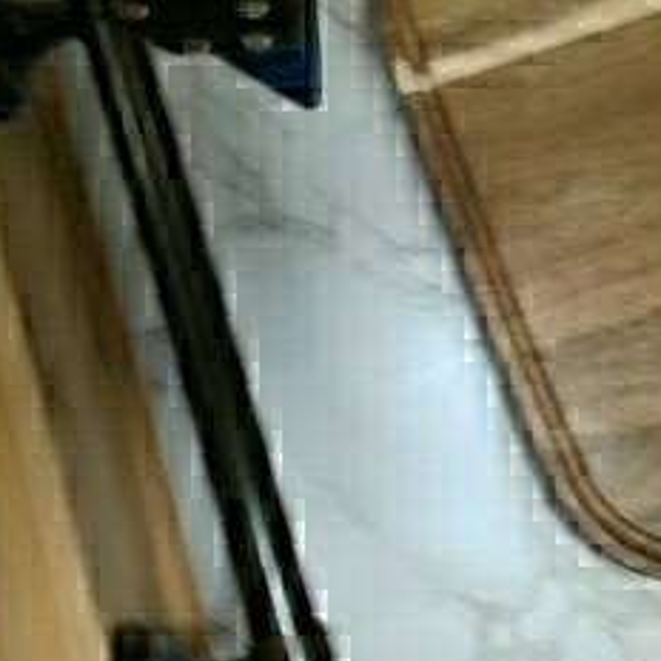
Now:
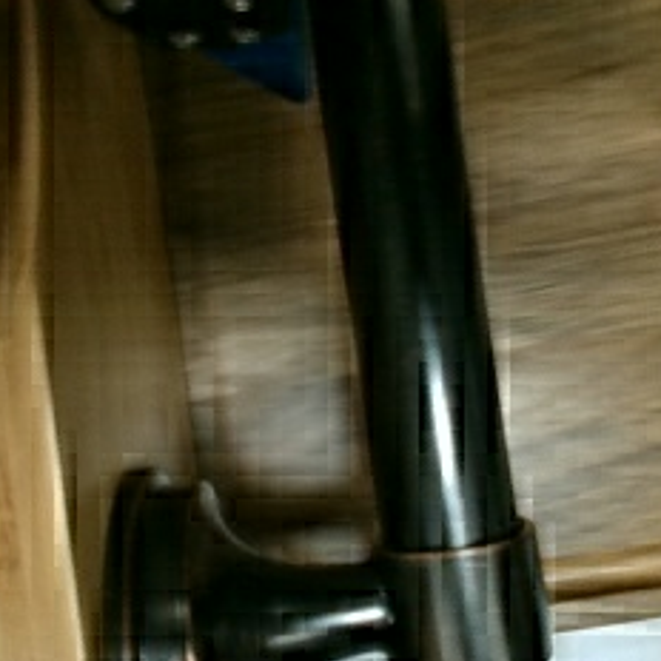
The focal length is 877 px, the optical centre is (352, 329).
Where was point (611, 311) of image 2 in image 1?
out of view
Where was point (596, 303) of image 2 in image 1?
out of view
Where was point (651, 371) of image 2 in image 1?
out of view
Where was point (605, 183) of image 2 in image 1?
out of view
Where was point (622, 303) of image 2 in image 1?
out of view
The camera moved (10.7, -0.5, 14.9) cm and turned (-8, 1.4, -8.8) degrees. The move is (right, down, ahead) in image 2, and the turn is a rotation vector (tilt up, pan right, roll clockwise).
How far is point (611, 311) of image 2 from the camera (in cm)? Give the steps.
In image 1: out of view, so can't triangulate
Depth: about 20.3 cm
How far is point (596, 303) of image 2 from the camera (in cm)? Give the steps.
In image 1: out of view, so can't triangulate
Depth: about 20.3 cm
